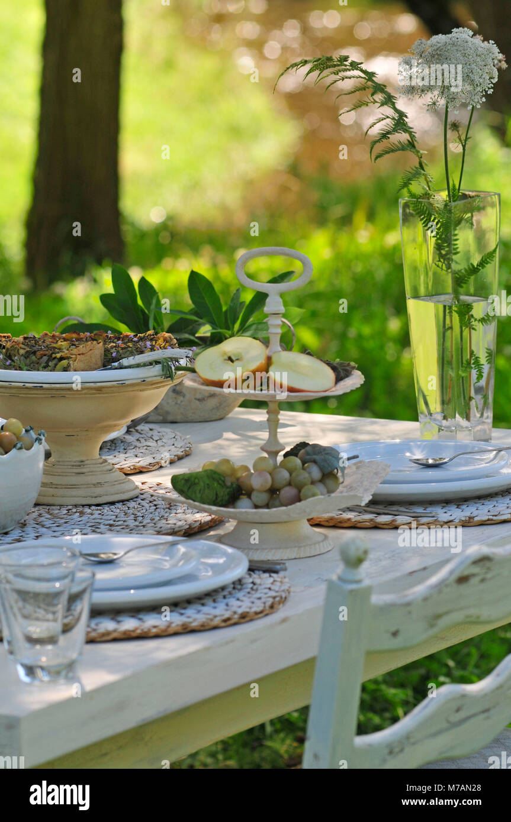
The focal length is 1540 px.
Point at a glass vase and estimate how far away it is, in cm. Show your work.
Location: (451, 309)
Endpoints: (446, 193), (456, 437)
Span in pixels = sqrt((456 - 446)**2 + (437 - 193)**2) = 244 px
True span ~ 29.7 cm
Distance = focal length * true span / span in pixels = 1540 * 29.7 / 244 = 187.5 cm
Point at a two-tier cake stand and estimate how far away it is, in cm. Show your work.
Location: (291, 518)
Endpoints: (274, 246), (281, 557)
Span in pixels = sqrt((281 - 274)**2 + (557 - 246)**2) = 311 px
True span ~ 30.8 cm
Distance = focal length * true span / span in pixels = 1540 * 30.8 / 311 = 152.5 cm
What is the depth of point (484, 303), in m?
1.867
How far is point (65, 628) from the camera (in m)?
1.240
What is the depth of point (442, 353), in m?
1.868
